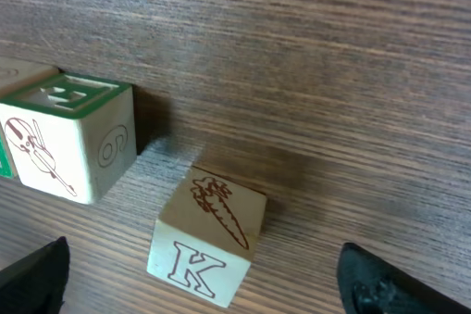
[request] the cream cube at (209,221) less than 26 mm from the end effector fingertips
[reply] Yes
